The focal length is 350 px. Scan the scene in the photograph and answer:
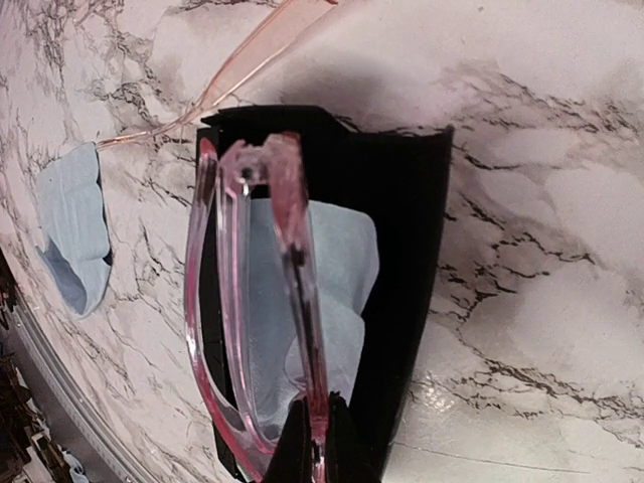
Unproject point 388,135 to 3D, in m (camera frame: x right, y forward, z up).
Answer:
(0.026, 0.113, 0.035)

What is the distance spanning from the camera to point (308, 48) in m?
0.12

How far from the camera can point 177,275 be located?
17.2 centimetres

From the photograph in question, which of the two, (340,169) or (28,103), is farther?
(28,103)

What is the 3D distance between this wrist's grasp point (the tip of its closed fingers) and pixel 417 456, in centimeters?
7.5

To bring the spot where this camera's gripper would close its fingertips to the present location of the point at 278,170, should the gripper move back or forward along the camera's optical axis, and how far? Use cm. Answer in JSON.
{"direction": "back", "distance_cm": 1.8}

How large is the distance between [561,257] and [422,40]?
86 millimetres

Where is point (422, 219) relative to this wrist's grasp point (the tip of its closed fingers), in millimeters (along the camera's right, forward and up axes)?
(34, 15, 58)

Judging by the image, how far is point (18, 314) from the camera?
369mm

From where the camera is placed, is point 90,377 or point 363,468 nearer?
point 363,468

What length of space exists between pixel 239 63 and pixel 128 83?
0.08 meters

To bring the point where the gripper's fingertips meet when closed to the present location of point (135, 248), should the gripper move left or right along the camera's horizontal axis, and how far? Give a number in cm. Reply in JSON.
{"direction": "left", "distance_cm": 10.6}

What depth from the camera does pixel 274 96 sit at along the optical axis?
0.13 metres

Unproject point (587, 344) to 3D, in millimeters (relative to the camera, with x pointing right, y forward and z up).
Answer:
(97, 93, -38)

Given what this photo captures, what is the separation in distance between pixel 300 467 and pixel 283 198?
0.194 feet

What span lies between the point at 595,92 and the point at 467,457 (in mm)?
150

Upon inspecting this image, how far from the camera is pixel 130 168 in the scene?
17.6 centimetres

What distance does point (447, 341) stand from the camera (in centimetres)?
11.7

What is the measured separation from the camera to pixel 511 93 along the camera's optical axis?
92 mm

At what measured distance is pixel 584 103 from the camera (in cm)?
8.1

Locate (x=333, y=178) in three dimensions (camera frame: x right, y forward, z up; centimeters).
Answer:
(0.6, 11.1, 2.0)

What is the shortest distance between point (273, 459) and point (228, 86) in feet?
0.45

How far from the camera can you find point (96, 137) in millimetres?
189

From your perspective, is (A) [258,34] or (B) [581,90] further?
(A) [258,34]

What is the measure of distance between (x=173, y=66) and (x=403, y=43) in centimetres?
11.2

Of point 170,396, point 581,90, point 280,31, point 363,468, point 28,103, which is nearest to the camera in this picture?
point 363,468

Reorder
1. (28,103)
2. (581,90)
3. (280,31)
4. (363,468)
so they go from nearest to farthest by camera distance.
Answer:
(363,468), (581,90), (280,31), (28,103)
